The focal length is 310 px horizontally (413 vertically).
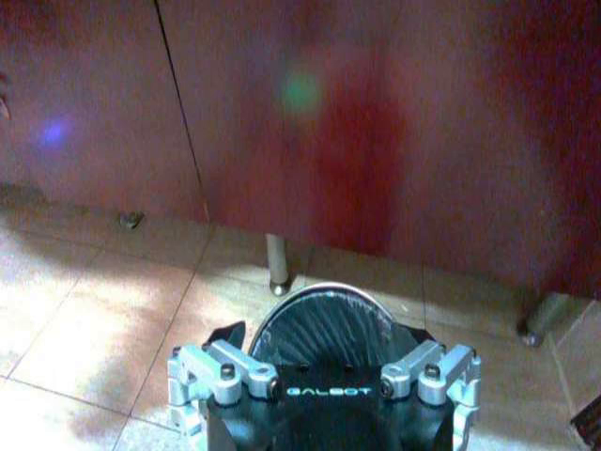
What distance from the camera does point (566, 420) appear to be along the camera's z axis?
1.998 ft

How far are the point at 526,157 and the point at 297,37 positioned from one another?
347 millimetres

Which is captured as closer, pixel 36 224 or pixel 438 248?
pixel 438 248

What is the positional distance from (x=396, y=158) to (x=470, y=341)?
433 mm

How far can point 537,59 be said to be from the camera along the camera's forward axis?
366 millimetres

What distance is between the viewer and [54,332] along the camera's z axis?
29.65 inches

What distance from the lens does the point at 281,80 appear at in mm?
454

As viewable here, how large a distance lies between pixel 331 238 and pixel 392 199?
0.14 meters

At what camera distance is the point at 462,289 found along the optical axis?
2.538ft

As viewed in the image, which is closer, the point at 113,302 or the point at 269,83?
the point at 269,83

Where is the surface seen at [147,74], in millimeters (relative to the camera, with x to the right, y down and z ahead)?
(-254, -194, 497)

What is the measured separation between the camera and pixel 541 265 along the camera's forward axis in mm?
521

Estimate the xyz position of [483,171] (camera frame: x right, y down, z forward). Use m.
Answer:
(0.271, -0.068, 0.456)

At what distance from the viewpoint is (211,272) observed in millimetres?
834

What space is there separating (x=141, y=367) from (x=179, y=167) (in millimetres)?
370

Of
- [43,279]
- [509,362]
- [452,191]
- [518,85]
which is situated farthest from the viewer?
[43,279]

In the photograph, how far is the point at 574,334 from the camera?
628 millimetres

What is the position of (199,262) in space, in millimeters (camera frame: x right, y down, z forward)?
(-289, 64, 853)

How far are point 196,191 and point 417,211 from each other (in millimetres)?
421

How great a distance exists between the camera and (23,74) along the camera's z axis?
554 millimetres

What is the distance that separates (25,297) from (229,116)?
73.9 centimetres

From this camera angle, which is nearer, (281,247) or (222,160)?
(222,160)

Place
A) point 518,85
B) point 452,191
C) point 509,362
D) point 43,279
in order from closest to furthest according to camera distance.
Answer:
1. point 518,85
2. point 452,191
3. point 509,362
4. point 43,279
